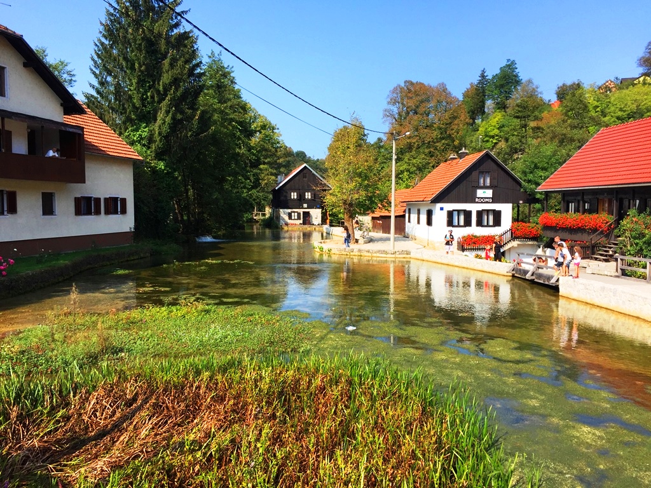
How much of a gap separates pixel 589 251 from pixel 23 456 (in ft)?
83.7

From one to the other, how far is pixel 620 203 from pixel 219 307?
23034mm

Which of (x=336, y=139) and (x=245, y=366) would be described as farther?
(x=336, y=139)

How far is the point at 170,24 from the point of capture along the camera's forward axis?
38531 millimetres

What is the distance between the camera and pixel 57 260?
2117cm

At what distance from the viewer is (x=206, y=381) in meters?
7.02

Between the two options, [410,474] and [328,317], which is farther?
[328,317]

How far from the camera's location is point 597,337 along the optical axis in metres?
12.4

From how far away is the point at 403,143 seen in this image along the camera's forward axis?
72.3m

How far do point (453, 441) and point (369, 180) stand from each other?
3482 centimetres

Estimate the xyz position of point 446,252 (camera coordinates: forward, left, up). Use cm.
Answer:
(3100, -822, -58)

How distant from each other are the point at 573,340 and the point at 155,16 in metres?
40.9

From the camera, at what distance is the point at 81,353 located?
9.27 metres

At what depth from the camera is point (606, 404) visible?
26.3 feet

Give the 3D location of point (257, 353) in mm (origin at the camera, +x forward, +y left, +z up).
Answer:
(9828, 1457, -2359)

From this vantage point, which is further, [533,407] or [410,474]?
[533,407]

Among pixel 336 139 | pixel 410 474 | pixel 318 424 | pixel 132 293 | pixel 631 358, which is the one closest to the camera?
pixel 410 474

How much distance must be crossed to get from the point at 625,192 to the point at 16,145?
31389 millimetres

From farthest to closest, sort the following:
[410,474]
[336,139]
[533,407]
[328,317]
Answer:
[336,139]
[328,317]
[533,407]
[410,474]

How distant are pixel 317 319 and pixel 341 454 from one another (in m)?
8.51

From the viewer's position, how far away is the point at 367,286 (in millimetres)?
19891

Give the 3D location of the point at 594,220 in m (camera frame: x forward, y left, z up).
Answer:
(23.94, -14.11, 1.25)

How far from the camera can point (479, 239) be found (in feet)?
109
